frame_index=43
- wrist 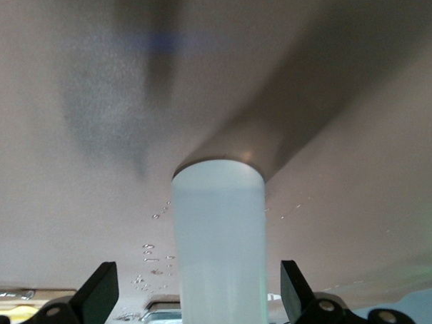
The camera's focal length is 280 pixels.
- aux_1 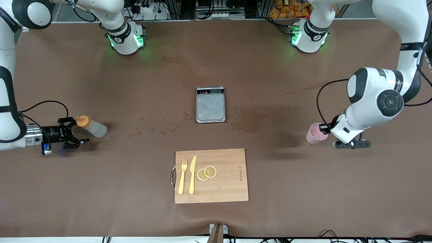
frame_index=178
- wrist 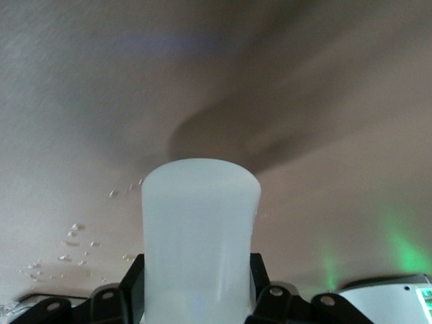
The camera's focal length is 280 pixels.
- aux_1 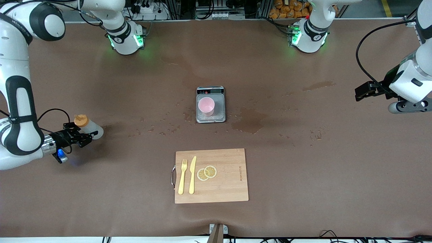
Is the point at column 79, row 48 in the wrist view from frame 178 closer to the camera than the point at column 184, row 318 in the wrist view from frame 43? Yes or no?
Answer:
yes
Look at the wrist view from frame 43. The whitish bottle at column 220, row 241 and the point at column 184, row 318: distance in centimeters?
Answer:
5.5 centimeters
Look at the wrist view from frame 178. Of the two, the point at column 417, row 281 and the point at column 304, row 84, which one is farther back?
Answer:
the point at column 417, row 281
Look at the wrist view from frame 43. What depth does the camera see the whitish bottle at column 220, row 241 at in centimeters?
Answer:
16.4 centimeters
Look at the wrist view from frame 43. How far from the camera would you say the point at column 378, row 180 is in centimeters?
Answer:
22.0 centimeters
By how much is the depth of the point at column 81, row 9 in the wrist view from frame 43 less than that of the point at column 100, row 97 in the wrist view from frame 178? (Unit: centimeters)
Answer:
3.3 centimeters
